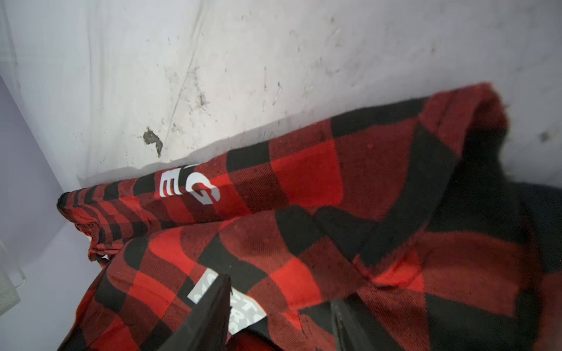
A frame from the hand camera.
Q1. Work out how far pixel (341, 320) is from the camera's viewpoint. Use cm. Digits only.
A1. 7.8

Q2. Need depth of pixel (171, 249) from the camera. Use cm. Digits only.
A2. 15.4

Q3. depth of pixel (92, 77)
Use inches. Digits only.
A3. 8.6

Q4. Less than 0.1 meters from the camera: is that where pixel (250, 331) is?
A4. no

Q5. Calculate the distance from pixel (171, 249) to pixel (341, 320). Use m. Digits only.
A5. 0.133

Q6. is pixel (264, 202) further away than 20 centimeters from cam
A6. no

